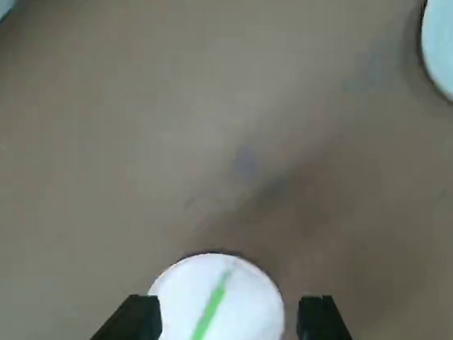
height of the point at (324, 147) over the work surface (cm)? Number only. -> 0.0
